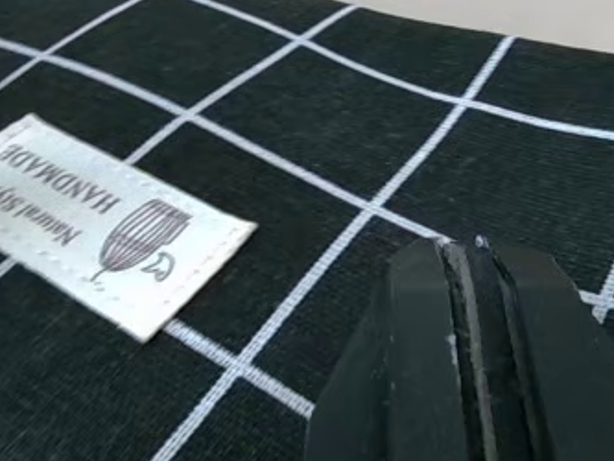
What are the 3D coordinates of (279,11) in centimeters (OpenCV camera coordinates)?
(-0.7, -5.3, 17.5)

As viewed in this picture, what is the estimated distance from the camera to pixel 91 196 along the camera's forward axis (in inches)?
5.41

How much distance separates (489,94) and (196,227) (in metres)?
0.063

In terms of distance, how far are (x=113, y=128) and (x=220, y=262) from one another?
45mm

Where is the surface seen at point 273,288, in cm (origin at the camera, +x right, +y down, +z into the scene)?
(-0.5, 0.9, 11.8)

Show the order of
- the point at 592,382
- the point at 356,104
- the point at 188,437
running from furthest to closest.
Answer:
the point at 356,104 > the point at 188,437 > the point at 592,382

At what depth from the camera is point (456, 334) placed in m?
0.070

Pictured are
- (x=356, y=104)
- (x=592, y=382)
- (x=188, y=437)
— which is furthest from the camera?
(x=356, y=104)

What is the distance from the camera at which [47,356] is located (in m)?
0.116

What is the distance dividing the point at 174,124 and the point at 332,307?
56 mm

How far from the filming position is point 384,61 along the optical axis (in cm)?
15.5

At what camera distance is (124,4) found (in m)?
0.184

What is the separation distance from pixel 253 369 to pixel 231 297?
14 mm

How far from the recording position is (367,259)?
119mm

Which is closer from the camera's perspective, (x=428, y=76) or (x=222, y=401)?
(x=222, y=401)

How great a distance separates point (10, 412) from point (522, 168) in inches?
3.53

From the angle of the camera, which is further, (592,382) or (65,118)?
(65,118)

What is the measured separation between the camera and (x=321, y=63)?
0.513ft

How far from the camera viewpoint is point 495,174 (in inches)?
5.00

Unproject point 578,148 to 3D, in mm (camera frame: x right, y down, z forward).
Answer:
(49, -15, 127)

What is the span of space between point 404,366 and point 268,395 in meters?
0.042

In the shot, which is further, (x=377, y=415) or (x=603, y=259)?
(x=603, y=259)

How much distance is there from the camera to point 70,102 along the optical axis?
15.8 centimetres
